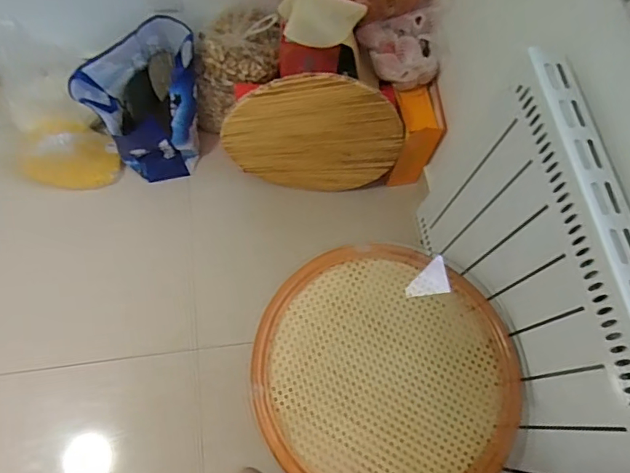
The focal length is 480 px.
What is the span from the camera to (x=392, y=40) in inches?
49.68

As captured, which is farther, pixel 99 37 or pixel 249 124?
pixel 99 37

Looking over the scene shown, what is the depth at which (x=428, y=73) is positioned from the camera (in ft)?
4.19

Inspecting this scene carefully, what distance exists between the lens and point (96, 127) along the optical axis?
4.729 feet

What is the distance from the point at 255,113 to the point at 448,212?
512mm

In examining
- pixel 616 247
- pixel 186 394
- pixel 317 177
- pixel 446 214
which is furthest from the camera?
pixel 317 177

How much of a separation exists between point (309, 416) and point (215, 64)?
97.1 centimetres

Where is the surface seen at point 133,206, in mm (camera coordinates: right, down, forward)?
(-584, -95, 1507)

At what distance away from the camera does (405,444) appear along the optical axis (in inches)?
31.43

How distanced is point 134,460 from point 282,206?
85.2 centimetres

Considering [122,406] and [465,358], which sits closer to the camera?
[465,358]

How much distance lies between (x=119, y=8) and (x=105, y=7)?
0.06 metres

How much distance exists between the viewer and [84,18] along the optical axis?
181.7 centimetres

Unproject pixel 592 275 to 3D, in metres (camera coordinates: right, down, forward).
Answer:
(0.379, 0.054, 0.662)

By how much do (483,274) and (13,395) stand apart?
1314 millimetres

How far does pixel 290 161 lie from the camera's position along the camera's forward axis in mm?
1359

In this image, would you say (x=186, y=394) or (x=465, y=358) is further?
(x=186, y=394)

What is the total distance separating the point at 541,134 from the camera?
0.74 meters

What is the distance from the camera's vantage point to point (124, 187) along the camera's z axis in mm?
1490

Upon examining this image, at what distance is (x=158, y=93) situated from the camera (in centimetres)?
145.7

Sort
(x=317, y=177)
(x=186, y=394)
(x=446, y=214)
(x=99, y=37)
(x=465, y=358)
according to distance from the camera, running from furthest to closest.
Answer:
(x=99, y=37), (x=317, y=177), (x=186, y=394), (x=446, y=214), (x=465, y=358)

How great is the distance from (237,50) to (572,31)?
2.800 ft

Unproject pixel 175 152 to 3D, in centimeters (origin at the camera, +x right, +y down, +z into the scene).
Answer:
(-41.7, -25.1, 140.7)
